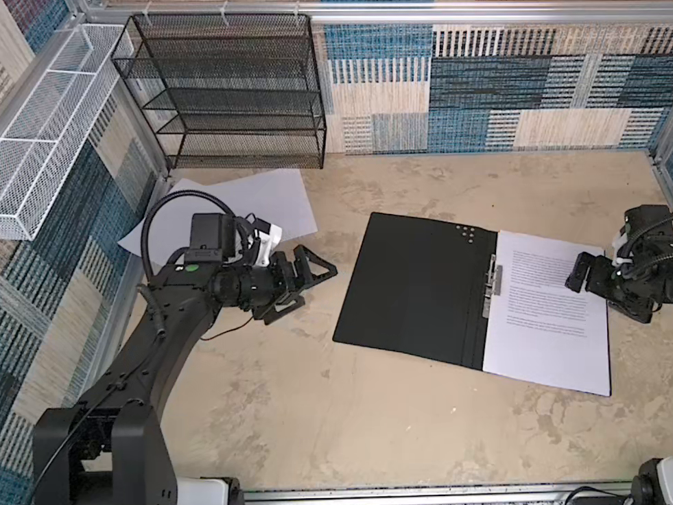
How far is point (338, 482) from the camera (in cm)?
79.7
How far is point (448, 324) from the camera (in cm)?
95.6
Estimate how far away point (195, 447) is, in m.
0.836
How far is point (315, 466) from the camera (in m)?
0.813
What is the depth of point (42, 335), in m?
0.842
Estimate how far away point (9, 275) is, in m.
0.776
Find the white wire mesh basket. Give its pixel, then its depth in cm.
(12, 198), 71.2 cm
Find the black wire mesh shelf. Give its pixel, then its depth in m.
(215, 99), 1.138 m
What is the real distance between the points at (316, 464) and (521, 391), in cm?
35.6
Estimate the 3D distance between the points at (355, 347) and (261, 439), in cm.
21.0
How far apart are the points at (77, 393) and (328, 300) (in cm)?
47.3
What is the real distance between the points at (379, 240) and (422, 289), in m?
0.147
